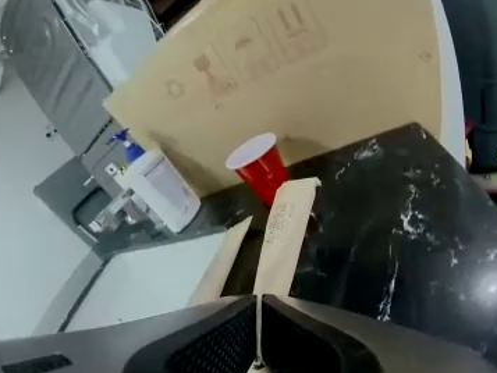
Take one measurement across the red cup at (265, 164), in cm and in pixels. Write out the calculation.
True size ≈ 5.7 cm
Edges: (246, 184), (279, 152)
Apparent size = sqrt((279 - 246)^2 + (184 - 152)^2) = 46 px
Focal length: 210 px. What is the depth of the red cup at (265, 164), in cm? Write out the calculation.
Distance from the camera = focal length * true size / apparent size = 210 * 5.7 / 46 = 26.0 cm
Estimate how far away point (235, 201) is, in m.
0.351
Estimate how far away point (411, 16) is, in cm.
16.9
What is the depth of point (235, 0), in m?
0.184
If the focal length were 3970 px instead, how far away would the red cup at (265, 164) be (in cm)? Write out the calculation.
Distance from the camera = focal length * true size / apparent size = 3970 * 5.7 / 46 = 491.9 cm
